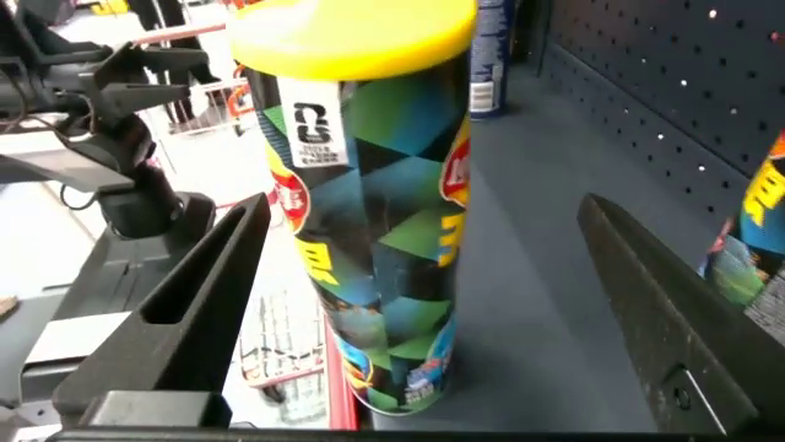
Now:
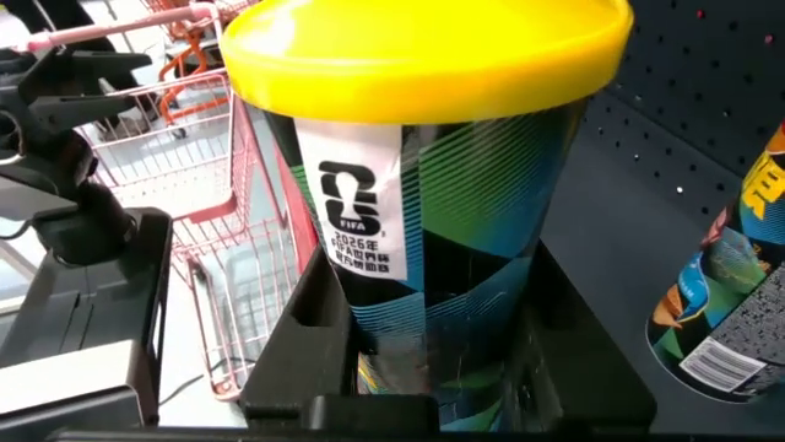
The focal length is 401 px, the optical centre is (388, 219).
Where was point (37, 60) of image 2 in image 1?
[113, 52]
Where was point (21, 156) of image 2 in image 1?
[91, 134]
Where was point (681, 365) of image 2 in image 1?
hidden
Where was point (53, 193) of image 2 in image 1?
[115, 170]
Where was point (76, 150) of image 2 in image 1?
[138, 133]
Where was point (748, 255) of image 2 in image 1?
[747, 264]
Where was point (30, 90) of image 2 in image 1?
[105, 77]
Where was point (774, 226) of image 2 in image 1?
[771, 233]
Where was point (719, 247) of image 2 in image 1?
[721, 255]
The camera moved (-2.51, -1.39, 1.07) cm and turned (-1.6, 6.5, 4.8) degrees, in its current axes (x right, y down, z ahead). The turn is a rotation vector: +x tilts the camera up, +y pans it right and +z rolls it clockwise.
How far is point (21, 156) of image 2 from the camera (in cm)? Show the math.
Same point in image 1: (91, 134)
Lens distortion: small
Corrected for the turn = (91, 134) rotated by (1.6, -6.5, -4.8) degrees = (4, 143)
Parallax in x = 4 - 21 = -17 px
Pixels from centre = 4 - 388 = -384 px
Depth = (focal length · move right - pixels from centre · move ahead) / parallax = (401 · (-2.51) - (-384) · 1.07) / (-17) = (-1006.51 - (-410.88)) / (-17) = -595.63 / (-17) = 35.0 cm
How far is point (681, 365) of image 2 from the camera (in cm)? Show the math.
Same point in image 1: hidden, so can't triangulate
Depth by eye ≈ 22.8 cm
